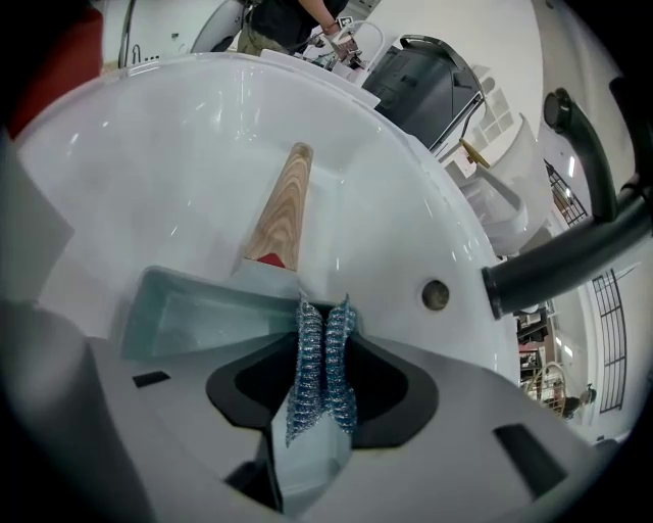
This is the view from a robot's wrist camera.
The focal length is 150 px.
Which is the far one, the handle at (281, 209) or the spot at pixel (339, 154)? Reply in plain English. The spot at pixel (339, 154), by depth.
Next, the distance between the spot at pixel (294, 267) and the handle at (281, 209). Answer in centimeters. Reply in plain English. 4.5 cm
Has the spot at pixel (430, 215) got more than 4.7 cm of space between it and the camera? Yes
